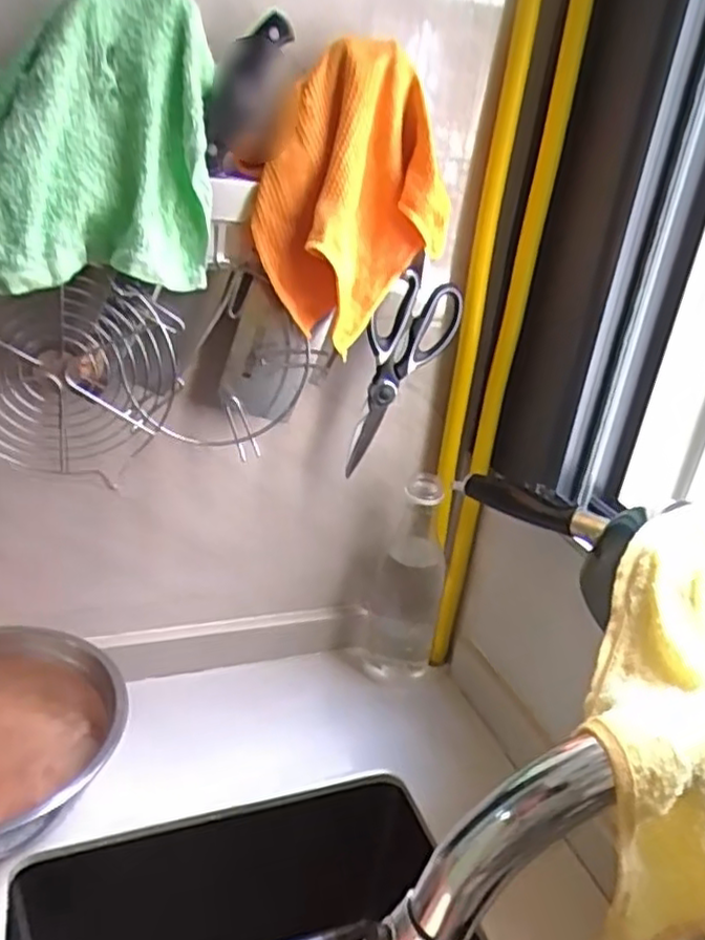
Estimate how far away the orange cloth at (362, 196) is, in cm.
57.7
